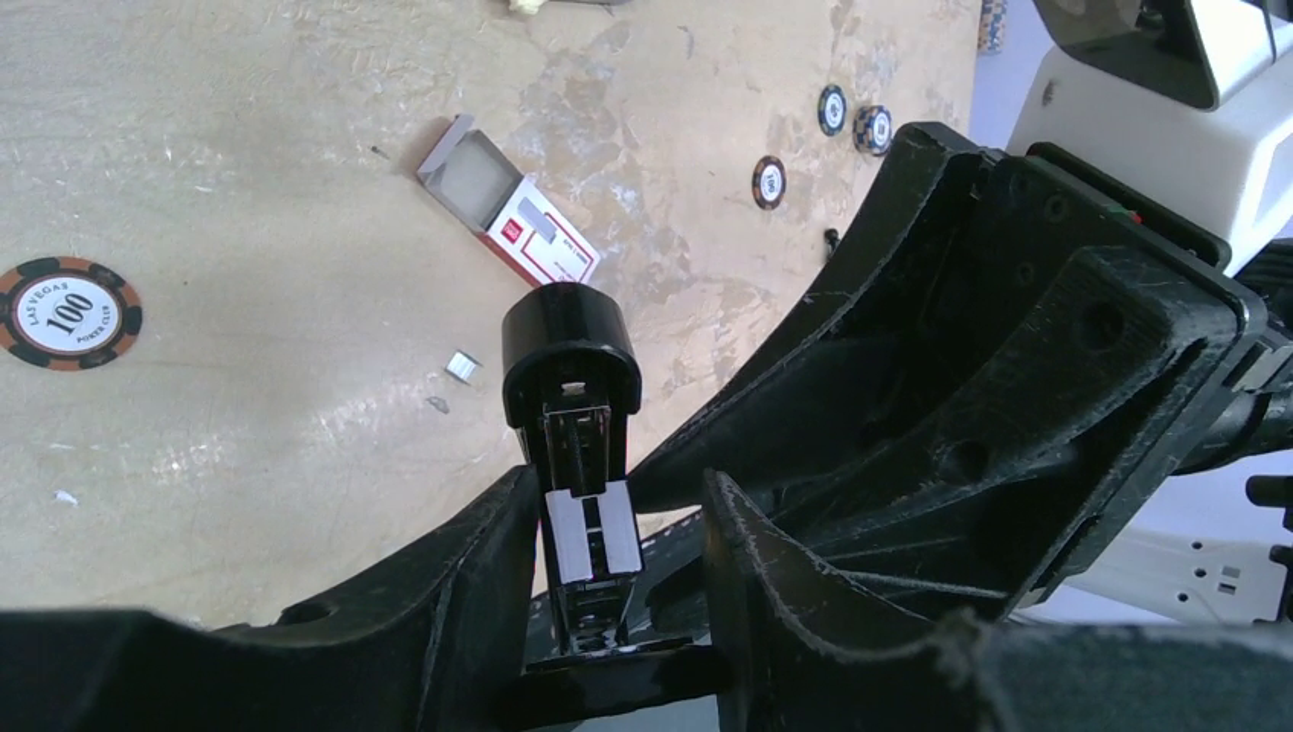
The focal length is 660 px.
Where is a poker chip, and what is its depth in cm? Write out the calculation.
Pixel: (69, 304)
Endpoints: (71, 256), (71, 369)
Size in the image = 369 - 256 = 113 px
Physical size ≈ 4.0 cm
Depth = focal length * physical size / size in the image = 660 * 4.0 / 113 = 23.4 cm
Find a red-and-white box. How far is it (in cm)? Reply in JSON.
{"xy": [468, 174], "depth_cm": 31.2}
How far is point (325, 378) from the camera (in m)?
0.29
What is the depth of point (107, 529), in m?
0.25
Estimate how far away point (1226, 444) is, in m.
0.15
